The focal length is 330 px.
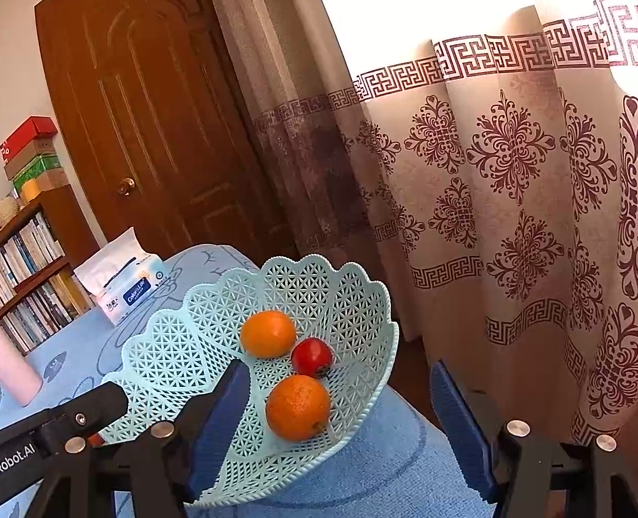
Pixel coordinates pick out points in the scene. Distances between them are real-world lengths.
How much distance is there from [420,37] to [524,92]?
0.24m

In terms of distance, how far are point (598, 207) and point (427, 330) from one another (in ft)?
1.75

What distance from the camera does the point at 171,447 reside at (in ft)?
0.22

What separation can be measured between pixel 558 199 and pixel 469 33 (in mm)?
246

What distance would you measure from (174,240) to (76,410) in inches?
50.81

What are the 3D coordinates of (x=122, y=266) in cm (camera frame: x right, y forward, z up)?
(-31.6, 45.1, -0.7)

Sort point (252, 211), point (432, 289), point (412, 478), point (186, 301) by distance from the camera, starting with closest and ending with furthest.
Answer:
point (412, 478) < point (186, 301) < point (432, 289) < point (252, 211)

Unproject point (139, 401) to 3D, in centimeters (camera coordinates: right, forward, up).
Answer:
(-13.7, 19.9, -10.3)

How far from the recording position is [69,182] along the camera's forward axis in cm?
105.4

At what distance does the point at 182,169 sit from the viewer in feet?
3.94

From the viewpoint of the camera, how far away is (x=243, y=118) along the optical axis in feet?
3.94

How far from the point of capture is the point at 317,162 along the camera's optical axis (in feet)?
2.88

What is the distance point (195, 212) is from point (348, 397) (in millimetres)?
1243

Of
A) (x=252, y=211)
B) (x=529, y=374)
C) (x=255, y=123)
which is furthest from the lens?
(x=252, y=211)

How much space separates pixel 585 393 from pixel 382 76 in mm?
546

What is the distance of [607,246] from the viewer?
0.752 ft

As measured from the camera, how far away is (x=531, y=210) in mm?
370

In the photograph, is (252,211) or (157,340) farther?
(252,211)

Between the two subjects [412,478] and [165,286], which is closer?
[412,478]

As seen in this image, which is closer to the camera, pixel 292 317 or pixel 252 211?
pixel 292 317

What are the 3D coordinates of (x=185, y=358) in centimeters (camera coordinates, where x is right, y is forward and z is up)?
(-11.6, 25.4, -8.4)

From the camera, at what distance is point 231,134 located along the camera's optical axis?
1.21 metres

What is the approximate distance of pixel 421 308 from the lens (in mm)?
688
